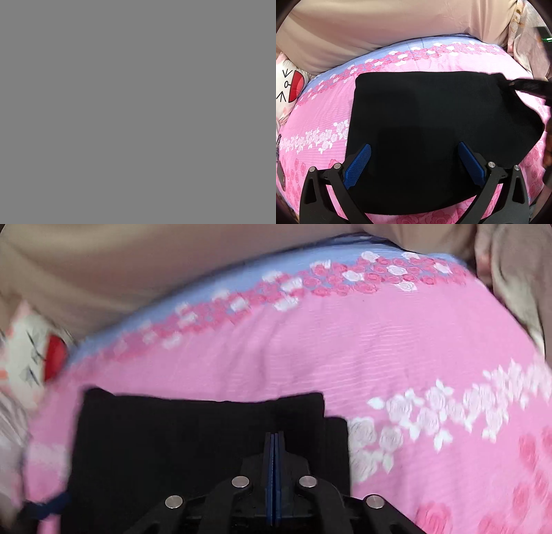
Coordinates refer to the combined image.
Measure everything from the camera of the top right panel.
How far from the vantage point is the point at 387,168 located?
10.7 centimetres

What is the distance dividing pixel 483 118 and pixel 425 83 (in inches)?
4.36

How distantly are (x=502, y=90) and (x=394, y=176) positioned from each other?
226mm

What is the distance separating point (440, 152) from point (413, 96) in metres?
0.09

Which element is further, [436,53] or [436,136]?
[436,53]

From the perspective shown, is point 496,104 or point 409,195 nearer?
point 409,195

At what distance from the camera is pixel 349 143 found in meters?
0.13

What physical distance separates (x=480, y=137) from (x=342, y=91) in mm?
344

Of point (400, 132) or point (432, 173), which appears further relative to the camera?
point (400, 132)

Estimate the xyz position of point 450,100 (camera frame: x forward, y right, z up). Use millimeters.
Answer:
(152, 55, 18)

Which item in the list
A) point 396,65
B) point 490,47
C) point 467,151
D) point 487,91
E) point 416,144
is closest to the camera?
point 467,151

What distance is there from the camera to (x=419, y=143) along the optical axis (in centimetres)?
12.3

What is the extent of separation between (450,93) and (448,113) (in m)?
0.04

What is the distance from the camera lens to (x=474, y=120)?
131 millimetres

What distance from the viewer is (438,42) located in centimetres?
38.4

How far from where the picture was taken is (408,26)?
1.028 feet

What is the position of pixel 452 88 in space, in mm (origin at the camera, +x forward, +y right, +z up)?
(164, 64, 39)

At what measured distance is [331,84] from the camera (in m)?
0.31

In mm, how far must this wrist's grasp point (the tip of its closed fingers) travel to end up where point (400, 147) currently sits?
19

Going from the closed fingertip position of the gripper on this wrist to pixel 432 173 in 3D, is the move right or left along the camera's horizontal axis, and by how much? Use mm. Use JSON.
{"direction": "right", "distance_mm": 21}

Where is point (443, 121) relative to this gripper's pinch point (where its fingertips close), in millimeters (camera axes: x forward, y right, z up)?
(5, 40, 23)

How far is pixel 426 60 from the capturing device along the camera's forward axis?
0.993ft

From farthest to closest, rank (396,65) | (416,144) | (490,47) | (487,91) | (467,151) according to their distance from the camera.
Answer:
1. (490,47)
2. (396,65)
3. (487,91)
4. (416,144)
5. (467,151)

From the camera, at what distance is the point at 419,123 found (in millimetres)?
137

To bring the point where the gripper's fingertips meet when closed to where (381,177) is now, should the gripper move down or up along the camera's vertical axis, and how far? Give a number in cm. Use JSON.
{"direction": "down", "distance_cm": 4.0}

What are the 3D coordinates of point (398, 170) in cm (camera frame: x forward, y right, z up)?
(10.6, -1.8, -6.6)

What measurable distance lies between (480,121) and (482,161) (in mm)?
79
